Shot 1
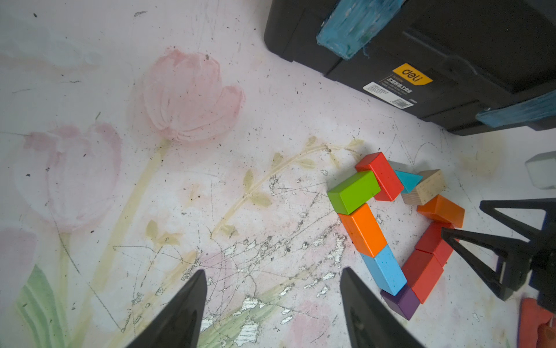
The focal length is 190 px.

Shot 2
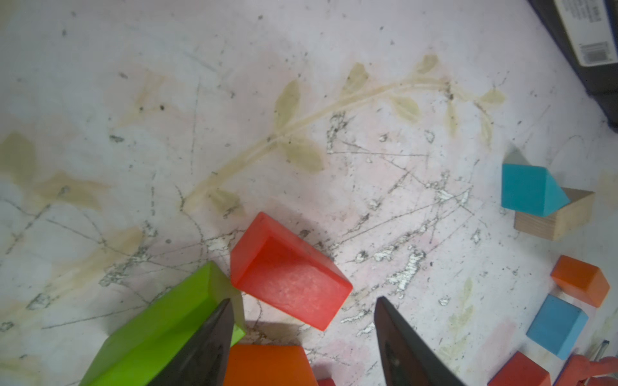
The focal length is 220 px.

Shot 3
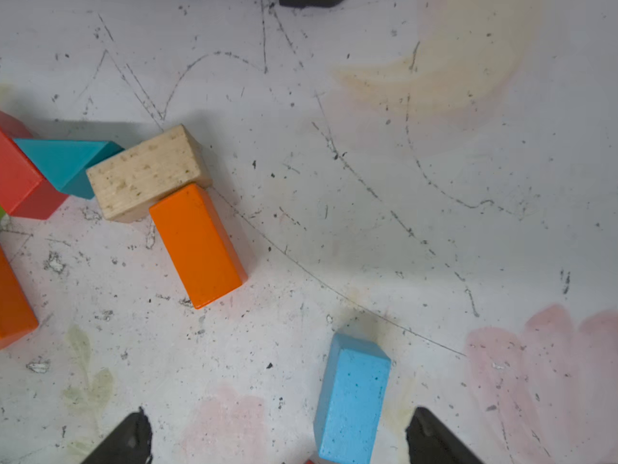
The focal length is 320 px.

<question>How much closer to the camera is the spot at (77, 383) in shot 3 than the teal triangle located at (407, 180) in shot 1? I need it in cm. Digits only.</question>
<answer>8.8</answer>
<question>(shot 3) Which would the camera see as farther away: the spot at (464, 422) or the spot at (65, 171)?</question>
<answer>spot at (464, 422)</answer>
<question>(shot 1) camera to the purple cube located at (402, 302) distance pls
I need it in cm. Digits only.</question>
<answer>25.3</answer>
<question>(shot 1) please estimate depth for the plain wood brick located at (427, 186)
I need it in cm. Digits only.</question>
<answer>28.7</answer>
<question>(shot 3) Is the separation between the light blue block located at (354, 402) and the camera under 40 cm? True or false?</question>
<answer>true</answer>
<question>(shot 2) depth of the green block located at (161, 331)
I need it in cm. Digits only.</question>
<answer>8.9</answer>
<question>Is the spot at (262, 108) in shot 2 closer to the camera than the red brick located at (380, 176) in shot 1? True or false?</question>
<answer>true</answer>
